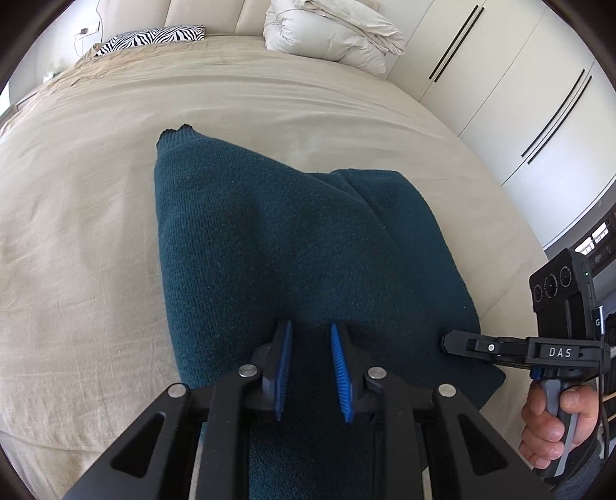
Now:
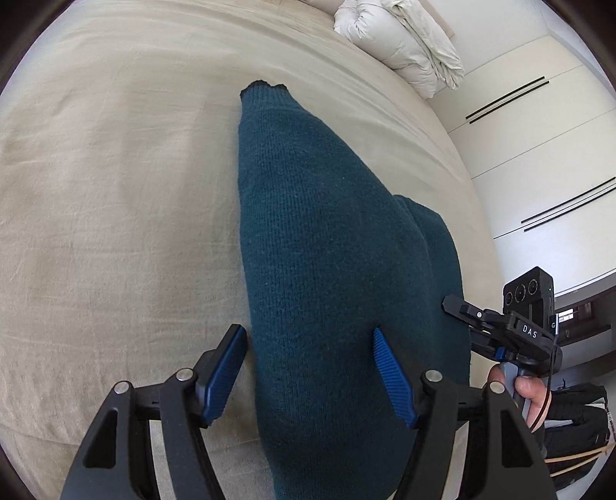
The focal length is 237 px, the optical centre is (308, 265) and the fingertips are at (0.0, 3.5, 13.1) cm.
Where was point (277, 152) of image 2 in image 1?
[168, 186]
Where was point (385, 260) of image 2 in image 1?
[284, 244]
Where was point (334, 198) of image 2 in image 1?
[214, 204]
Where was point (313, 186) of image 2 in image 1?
[195, 201]
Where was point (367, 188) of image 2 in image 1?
[260, 179]
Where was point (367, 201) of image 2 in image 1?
[260, 192]
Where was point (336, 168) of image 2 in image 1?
[225, 176]
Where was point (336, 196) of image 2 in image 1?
[217, 202]
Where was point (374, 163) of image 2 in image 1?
[312, 152]
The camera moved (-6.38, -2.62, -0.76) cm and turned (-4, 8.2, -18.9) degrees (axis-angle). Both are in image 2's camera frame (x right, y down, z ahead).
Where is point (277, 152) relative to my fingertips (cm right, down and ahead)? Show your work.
In image 1: (168, 186)
Lens distortion: too large to triangulate
Depth by eye ~ 12.0 cm
Right of the camera ~ -1.8 cm
Down from the camera ~ -6.3 cm
Offset = (right, down, depth) - fingertips = (-1.8, -6.3, 12.0) - (0.0, 3.5, 13.1) = (-1.8, -9.8, -1.1) cm
Would closing now pinch that exact spot? no
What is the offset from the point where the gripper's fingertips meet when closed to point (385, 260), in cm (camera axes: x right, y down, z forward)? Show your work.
In image 1: (284, 244)
Lens distortion: small
Corrected for the turn = (284, 244) rotated by (4, -8.2, 18.9) degrees = (260, 214)
Shift in x = 260 - 385 = -125 px
Pixels from centre = 260 - 308 = -48 px
Depth = (focal length * move right - pixels from centre * move ahead) / shift = (237 * (-6.38) - (-48) * (-0.76)) / (-125) = (-1512.06 - 36.48) / (-125) = -1548.54 / (-125) = 12.4 cm
Right of the camera ~ 4.2 cm
Down from the camera ~ -0.2 cm
Offset = (right, down, depth) - fingertips = (4.2, -0.2, 12.4) - (0.0, 3.5, 13.1) = (4.2, -3.7, -0.7) cm
Would closing now pinch that exact spot? no
